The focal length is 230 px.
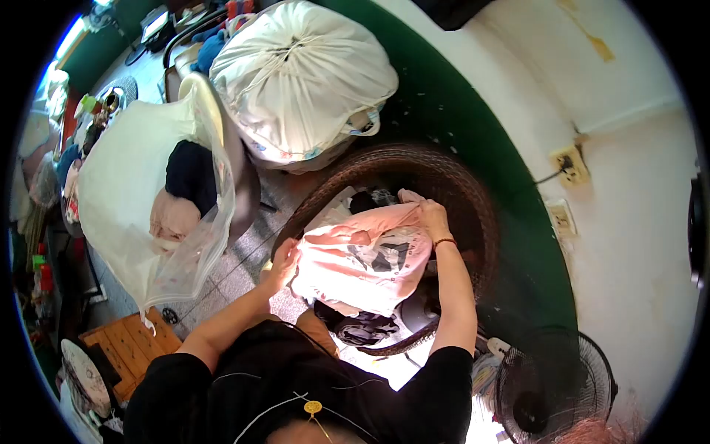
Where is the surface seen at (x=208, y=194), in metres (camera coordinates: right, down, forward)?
(-0.447, -0.106, 0.564)

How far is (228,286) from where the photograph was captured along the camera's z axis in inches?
46.80

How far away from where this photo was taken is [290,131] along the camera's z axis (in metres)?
0.504

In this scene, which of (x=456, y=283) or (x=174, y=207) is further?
(x=174, y=207)

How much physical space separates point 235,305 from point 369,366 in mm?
1144

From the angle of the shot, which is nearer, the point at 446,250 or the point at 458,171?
the point at 446,250

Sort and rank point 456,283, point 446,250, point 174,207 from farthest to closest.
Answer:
point 174,207 > point 446,250 > point 456,283

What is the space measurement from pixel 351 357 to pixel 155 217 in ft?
4.301

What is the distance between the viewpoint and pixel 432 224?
0.522m

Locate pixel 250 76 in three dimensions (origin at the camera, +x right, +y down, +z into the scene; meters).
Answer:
(-0.268, -0.377, 0.417)

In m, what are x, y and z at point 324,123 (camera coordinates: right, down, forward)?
(-0.088, -0.269, 0.523)

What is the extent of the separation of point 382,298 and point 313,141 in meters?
0.525

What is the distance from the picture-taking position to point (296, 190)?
1.224 m

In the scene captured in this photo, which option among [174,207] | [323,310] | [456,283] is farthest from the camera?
[323,310]

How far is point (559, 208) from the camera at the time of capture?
42.6 cm

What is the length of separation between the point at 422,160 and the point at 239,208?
570mm

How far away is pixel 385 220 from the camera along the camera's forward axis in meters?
0.617

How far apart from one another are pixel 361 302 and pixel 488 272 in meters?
0.428

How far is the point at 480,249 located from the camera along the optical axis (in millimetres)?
630

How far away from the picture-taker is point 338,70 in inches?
17.56

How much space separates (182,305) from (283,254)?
1.315 meters

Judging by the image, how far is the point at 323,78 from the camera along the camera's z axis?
1.460ft
